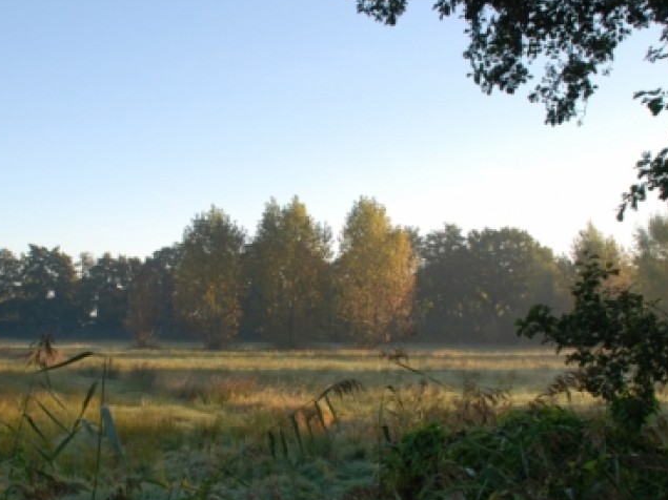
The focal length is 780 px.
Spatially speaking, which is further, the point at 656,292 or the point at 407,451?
the point at 656,292

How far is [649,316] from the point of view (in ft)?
15.9

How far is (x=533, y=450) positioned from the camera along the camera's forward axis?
177 inches

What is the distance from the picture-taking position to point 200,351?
56402 millimetres

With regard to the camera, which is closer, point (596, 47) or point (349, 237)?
point (596, 47)

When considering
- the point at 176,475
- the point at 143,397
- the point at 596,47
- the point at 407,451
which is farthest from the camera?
the point at 143,397

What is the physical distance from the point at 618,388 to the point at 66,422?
1127 cm

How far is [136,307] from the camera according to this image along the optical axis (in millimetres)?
63732

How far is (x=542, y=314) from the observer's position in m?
5.07

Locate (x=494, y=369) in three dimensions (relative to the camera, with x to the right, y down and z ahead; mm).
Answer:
(6678, 4985, 33021)

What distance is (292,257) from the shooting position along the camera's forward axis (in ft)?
204

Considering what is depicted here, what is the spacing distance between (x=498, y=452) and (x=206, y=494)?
1.26m

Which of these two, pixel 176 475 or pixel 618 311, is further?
pixel 176 475

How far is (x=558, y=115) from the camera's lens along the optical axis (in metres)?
7.30

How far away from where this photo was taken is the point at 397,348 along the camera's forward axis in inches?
168

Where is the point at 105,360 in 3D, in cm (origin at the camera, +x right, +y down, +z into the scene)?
(-76, 37, 255)

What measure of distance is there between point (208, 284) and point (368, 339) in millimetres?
13361

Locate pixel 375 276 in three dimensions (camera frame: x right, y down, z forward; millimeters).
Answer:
(3092, 2054, 59811)

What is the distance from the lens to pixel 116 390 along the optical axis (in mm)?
21782

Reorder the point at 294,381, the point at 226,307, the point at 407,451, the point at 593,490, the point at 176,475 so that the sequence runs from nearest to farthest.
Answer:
the point at 593,490
the point at 407,451
the point at 176,475
the point at 294,381
the point at 226,307

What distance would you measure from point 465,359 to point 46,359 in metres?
39.0

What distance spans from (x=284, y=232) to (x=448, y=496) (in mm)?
58641

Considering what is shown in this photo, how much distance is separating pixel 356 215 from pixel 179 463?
5249 centimetres
